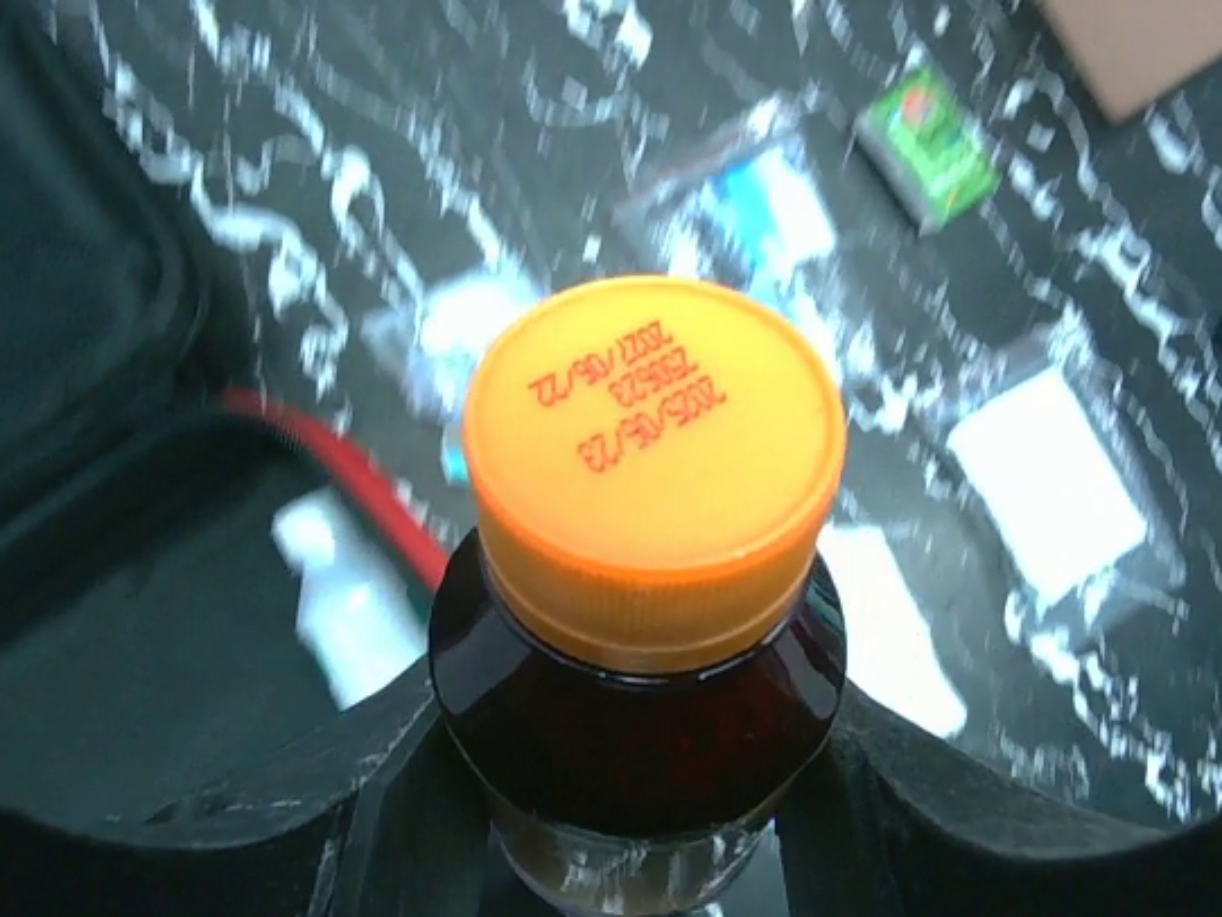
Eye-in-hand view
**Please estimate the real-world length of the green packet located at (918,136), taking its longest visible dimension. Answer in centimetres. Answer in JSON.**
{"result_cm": 5.9}

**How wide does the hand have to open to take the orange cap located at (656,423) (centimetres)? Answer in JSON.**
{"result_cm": 2.6}

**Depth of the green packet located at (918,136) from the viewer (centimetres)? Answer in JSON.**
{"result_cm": 36.6}

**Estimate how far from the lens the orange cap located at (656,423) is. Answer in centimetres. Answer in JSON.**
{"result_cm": 6.2}

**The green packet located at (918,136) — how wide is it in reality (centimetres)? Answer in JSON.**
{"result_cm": 4.1}

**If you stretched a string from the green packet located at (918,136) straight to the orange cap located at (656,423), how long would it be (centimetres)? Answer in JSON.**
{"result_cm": 35.8}

